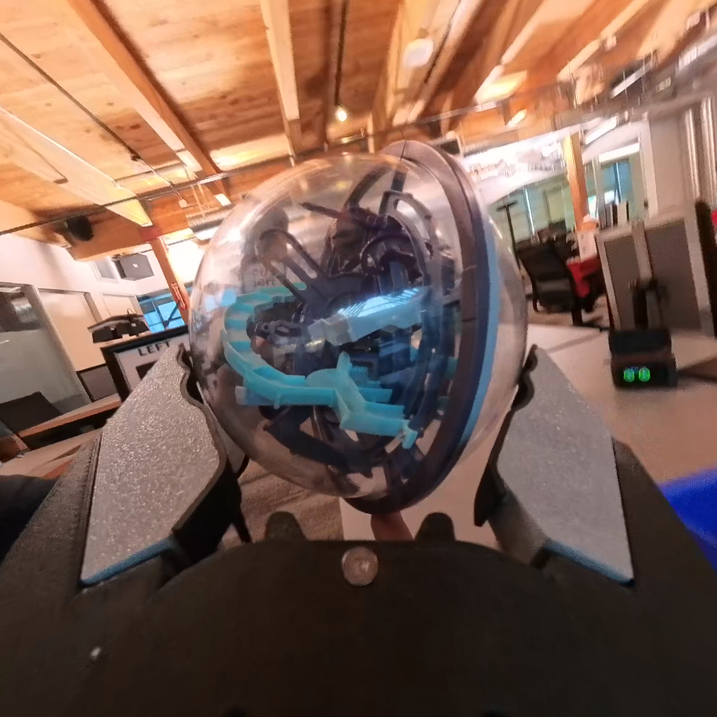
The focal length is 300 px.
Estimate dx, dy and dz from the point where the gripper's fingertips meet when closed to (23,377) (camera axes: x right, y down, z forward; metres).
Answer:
(-3.898, 0.233, 3.346)

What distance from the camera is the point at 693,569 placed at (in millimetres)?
53

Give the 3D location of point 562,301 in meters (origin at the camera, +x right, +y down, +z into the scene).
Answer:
(1.789, -0.498, 2.632)

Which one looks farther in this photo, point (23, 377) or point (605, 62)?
point (605, 62)

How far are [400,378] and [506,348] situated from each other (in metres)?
0.04

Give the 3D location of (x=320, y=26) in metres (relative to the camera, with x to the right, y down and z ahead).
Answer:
(-0.342, -3.026, 2.743)

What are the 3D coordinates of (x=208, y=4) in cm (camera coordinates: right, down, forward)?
(-114.6, -270.0, 229.3)

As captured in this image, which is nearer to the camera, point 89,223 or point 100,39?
point 100,39

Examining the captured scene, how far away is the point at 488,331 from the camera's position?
8.4 cm

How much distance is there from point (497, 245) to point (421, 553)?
0.290 feet

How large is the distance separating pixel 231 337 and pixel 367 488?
0.235 feet

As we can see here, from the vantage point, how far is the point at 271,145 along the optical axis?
4.31 metres

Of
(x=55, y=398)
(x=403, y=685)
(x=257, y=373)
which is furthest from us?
(x=55, y=398)

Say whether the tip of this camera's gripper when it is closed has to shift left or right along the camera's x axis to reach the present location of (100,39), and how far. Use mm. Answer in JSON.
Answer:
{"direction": "left", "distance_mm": 1703}

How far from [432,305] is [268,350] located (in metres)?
0.06

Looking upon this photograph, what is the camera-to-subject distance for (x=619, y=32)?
417.9 cm

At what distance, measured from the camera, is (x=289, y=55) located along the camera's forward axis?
2.50 meters

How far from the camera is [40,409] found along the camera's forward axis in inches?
87.04

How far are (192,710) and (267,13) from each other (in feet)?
11.27

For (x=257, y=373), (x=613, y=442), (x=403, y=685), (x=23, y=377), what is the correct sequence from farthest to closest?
1. (x=23, y=377)
2. (x=257, y=373)
3. (x=613, y=442)
4. (x=403, y=685)

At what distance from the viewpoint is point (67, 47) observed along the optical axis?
2283 mm

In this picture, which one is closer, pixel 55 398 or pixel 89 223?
pixel 55 398

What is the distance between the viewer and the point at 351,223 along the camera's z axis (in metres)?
0.11

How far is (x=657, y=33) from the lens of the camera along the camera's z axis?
3.93 meters

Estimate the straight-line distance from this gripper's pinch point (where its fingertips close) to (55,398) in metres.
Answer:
5.29

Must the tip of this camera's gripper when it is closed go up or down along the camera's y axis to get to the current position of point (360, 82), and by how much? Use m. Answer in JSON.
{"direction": "up", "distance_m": 3.312}

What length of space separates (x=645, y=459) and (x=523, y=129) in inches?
252.19
